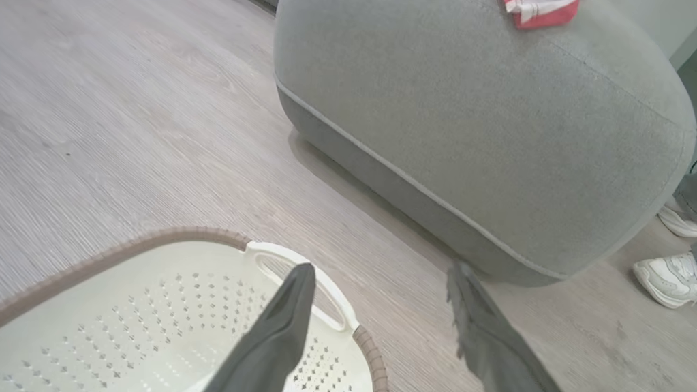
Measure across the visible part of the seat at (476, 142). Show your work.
Real size ≈ 52.7 cm
Edges: (308, 142), (694, 142)
Size in pixels = 694 - 308 = 386 px
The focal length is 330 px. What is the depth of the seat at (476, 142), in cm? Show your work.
Depth = focal length · real size / size in pixels = 330 · 52.7 / 386 = 45.1 cm
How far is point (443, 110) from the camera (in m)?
0.42
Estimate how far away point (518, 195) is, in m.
0.42
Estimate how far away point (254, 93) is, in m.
0.71
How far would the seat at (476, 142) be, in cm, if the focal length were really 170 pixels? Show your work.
Depth = focal length · real size / size in pixels = 170 · 52.7 / 386 = 23.2 cm
